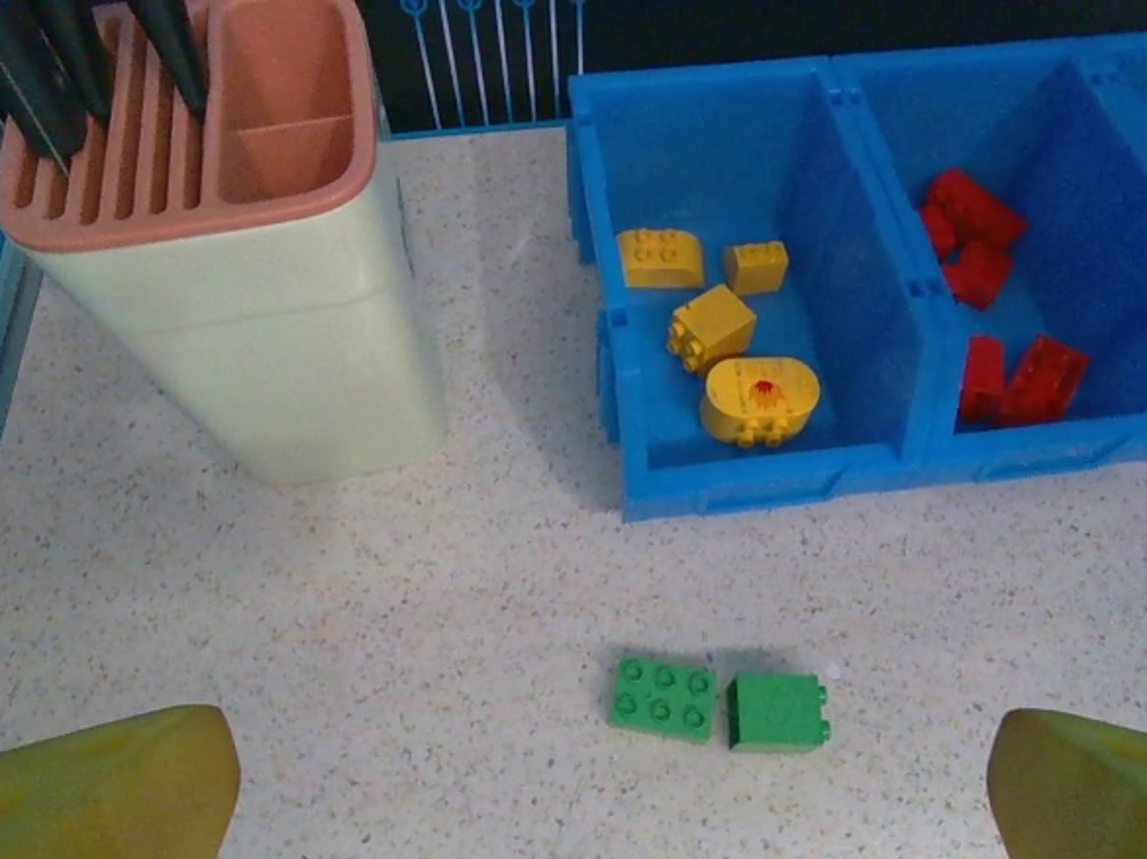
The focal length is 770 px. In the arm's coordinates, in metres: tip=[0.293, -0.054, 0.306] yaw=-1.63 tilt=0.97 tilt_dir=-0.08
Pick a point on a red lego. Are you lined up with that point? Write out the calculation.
Red lego: at (1044, 383)
Spot straight below the gripper: (585, 844)
Error right in the image ≈ 0.260 m
Error up in the image ≈ 0.242 m
Image right, in the arm's axes = (cos(yaw), sin(yaw)) = (cos(-1.63), sin(-1.63)) = (-0.059, -0.998)
Image up, in the arm's axes = (-sin(yaw), cos(yaw)) = (0.998, -0.059)
Move = error right * image right + error up * image up = 0.260 * (-0.059, -0.998) + 0.242 * (0.998, -0.059) = (0.226, -0.274) m
Goal = tip + move = (0.293, -0.054) + (0.226, -0.274) = (0.519, -0.328) m
Length of the move = sqrt(0.226^2 + (-0.274)^2) = 0.355 m
Lined up (within 0.02 m)? 0.355 >= 0.02, so no
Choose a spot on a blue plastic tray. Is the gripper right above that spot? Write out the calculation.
Blue plastic tray: at (818, 155)
Spot straight below the gripper: (585, 844)
Error right in the image ≈ 0.125 m
Error up in the image ≈ 0.354 m
Image right, in the arm's axes = (cos(yaw), sin(yaw)) = (cos(-1.63), sin(-1.63)) = (-0.059, -0.998)
Image up, in the arm's axes = (-sin(yaw), cos(yaw)) = (0.998, -0.059)
Move = error right * image right + error up * image up = 0.125 * (-0.059, -0.998) + 0.354 * (0.998, -0.059) = (0.346, -0.146) m
Goal = tip + move = (0.293, -0.054) + (0.346, -0.146) = (0.639, -0.200) m
Length of the move = sqrt(0.346^2 + (-0.146)^2) = 0.376 m
Lined up (within 0.02 m)? 0.376 >= 0.02, so no
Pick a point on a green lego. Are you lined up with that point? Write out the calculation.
Green lego: at (661, 697)
Spot straight below the gripper: (585, 844)
Error right in the image ≈ 0.035 m
Error up in the image ≈ 0.064 m
Image right, in the arm's axes = (cos(yaw), sin(yaw)) = (cos(-1.63), sin(-1.63)) = (-0.059, -0.998)
Image up, in the arm's axes = (-sin(yaw), cos(yaw)) = (0.998, -0.059)
Move = error right * image right + error up * image up = 0.035 * (-0.059, -0.998) + 0.064 * (0.998, -0.059) = (0.062, -0.039) m
Goal = tip + move = (0.293, -0.054) + (0.062, -0.039) = (0.355, -0.093) m
Length of the move = sqrt(0.062^2 + (-0.039)^2) = 0.073 m
Lined up (within 0.02 m)? 0.073 >= 0.02, so no
